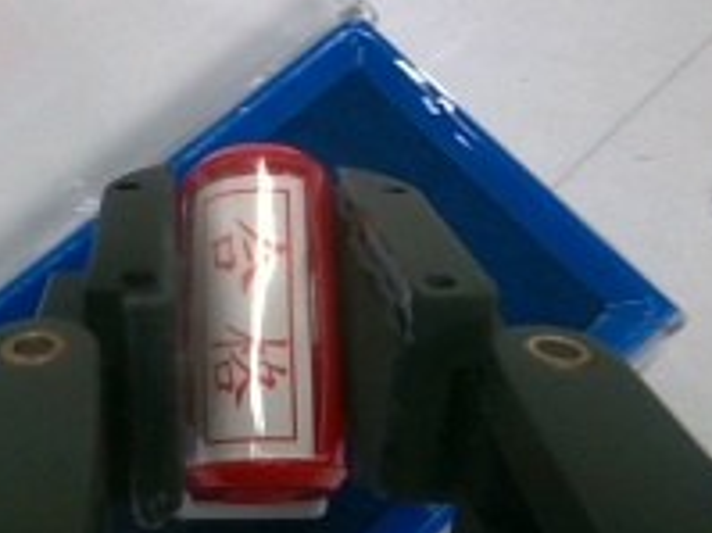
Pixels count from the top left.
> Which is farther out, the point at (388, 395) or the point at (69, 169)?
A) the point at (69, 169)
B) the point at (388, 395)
A) the point at (69, 169)
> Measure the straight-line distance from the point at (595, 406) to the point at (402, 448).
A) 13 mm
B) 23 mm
B) 23 mm
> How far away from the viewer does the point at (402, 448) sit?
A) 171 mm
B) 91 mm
B) 91 mm
